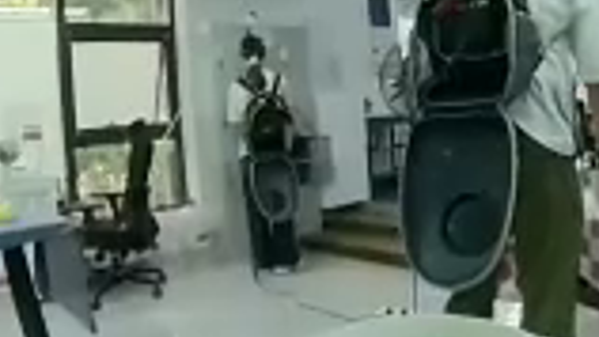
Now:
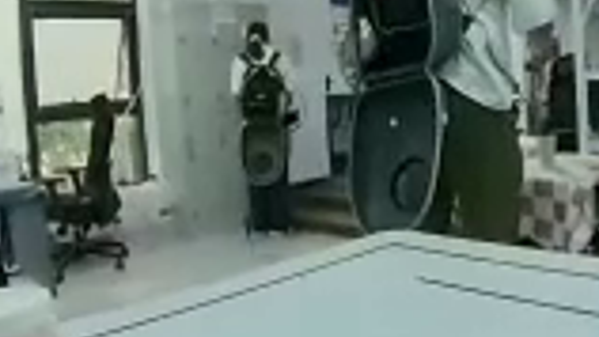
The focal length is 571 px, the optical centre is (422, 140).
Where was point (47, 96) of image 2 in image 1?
[85, 120]
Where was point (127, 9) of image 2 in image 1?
[165, 32]
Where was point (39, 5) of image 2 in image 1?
[77, 28]
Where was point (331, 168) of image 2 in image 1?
[372, 192]
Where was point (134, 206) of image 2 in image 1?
[172, 231]
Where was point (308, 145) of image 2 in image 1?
[348, 169]
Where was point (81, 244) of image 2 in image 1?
[118, 270]
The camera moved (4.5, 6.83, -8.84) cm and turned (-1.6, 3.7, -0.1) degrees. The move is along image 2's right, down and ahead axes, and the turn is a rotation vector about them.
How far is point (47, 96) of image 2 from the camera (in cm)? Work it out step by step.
Same point in image 1: (85, 120)
Lens distortion: too large to triangulate
Estimated depth ≈ 404.8 cm
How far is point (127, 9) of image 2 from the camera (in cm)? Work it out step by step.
Same point in image 1: (165, 32)
Lens distortion: too large to triangulate
Estimated depth ≈ 449.5 cm
